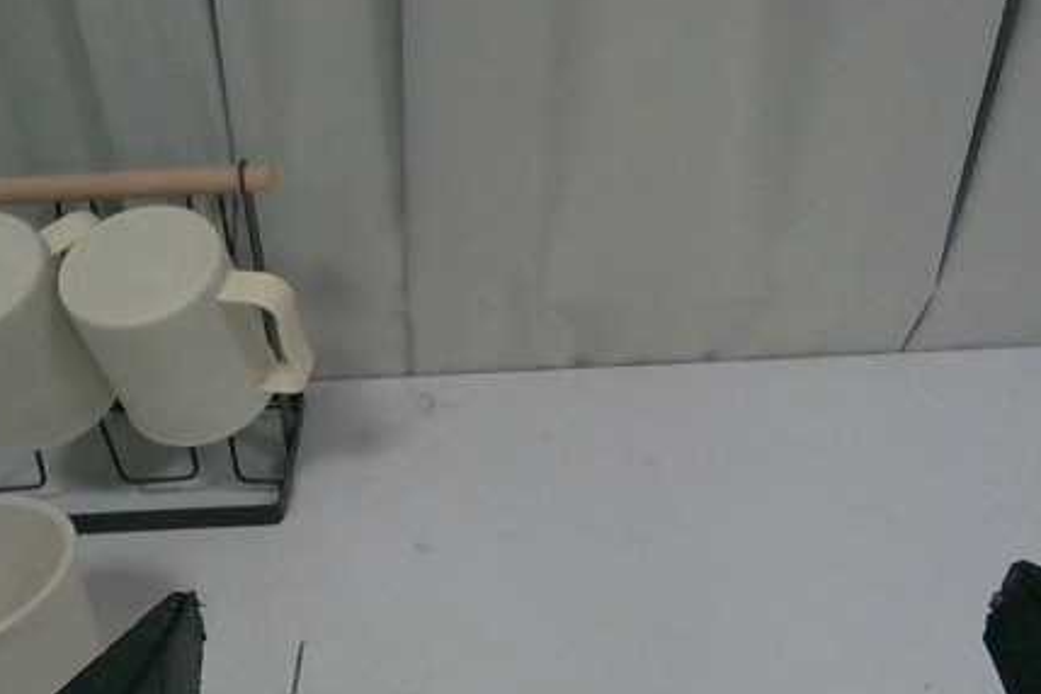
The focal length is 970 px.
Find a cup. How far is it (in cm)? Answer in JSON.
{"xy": [156, 297], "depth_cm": 42.2}
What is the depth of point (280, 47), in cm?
49.5
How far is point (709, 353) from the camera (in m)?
0.648
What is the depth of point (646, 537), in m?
0.505
